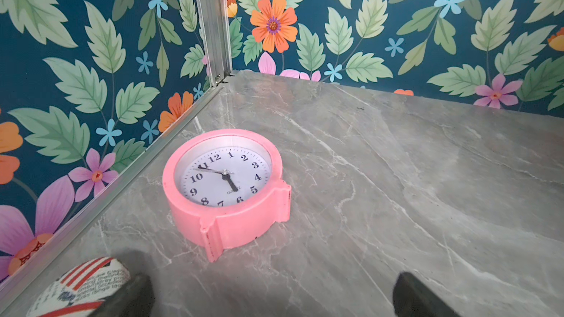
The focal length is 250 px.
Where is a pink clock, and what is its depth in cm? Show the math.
Position in the image: (226, 189)
Opposite edges: (198, 136), (254, 239)
Apparent size = √((254 − 198)² + (239 − 136)²) = 117 px
True size ≈ 10.8 cm
Depth = focal length × true size ÷ apparent size = 250 × 10.8 ÷ 117 = 23.1 cm
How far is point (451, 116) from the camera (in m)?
0.361
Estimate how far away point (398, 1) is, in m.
0.366
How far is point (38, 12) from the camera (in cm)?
22.0
